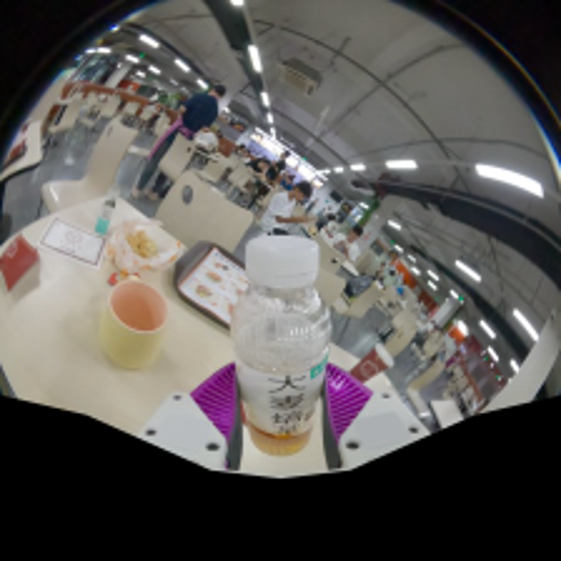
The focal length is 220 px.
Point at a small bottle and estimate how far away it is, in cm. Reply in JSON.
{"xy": [281, 329], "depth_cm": 9.6}
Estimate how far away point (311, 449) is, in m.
0.307
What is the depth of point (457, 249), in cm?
503.3
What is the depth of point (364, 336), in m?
3.739
